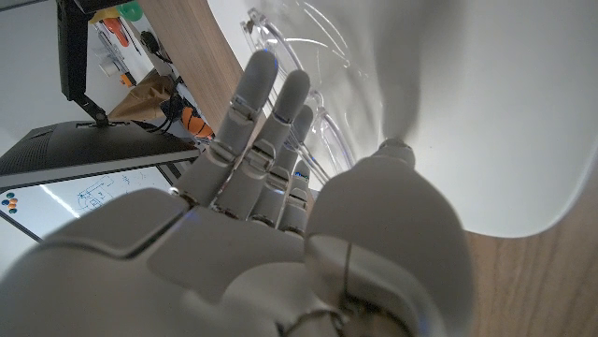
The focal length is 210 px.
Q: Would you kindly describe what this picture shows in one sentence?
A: A pale robotic hand with jointed fingers reaches over a smooth, round-cornered surface beside a clear plastic object, with wood-grain material around it and a cluttered workspace behind.
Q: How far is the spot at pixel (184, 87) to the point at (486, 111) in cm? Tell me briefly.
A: About 61.6 centimetres, straight-line.
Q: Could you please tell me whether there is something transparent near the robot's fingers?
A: Yes, there is.
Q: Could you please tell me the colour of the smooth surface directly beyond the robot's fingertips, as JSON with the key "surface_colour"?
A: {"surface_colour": "white"}
